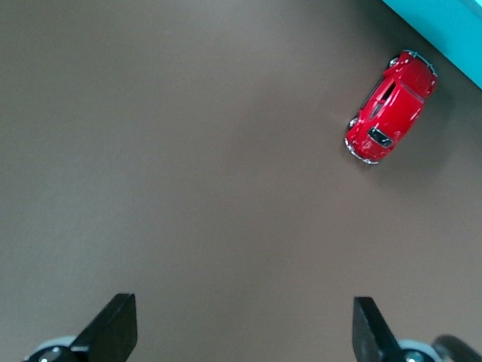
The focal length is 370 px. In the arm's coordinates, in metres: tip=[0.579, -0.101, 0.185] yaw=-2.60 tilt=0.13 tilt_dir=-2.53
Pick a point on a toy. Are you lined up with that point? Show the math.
Toy: pixel (391, 107)
Where the gripper would land: (232, 211)
Error right in the image ≈ 0.145 m
Error up in the image ≈ 0.095 m
Image right, in the arm's axes = (cos(yaw), sin(yaw)) = (cos(-2.60), sin(-2.60)) = (-0.857, -0.516)
Image up, in the arm's axes = (-sin(yaw), cos(yaw)) = (0.516, -0.857)
Move = error right × image right + error up × image up = 0.145 × (-0.857, -0.516) + 0.095 × (0.516, -0.857) = (-0.075, -0.156) m
Target = tip + move = (0.579, -0.101) + (-0.075, -0.156) = (0.504, -0.257) m
Length of the move = √((-0.075)² + (-0.156)²) = 0.173 m
Lined up (within 0.02 m)? 0.173 ≥ 0.02, so no
